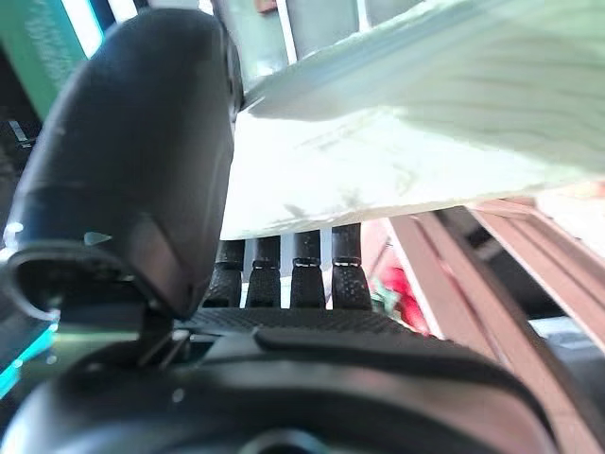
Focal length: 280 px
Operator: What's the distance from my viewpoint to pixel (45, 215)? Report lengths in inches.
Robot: 1.7 in
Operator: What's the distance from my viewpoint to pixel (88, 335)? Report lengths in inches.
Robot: 1.9 in
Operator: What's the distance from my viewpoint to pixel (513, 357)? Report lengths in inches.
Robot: 11.4 in
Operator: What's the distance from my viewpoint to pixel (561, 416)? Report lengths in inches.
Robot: 9.5 in
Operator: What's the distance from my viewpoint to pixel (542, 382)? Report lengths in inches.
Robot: 10.5 in
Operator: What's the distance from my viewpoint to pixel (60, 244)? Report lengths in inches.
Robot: 1.7 in
